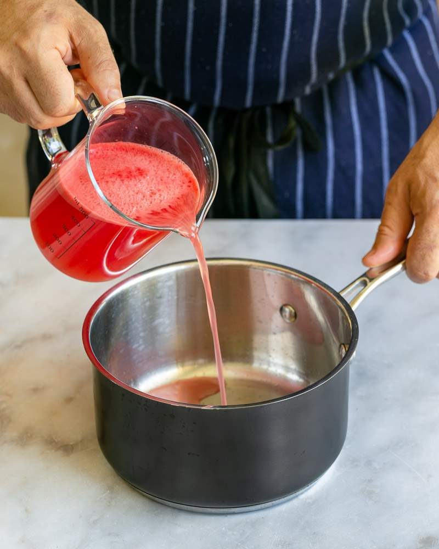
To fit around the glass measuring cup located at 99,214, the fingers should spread 10.4 cm.
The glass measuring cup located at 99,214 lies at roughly 69.8 cm from the camera.
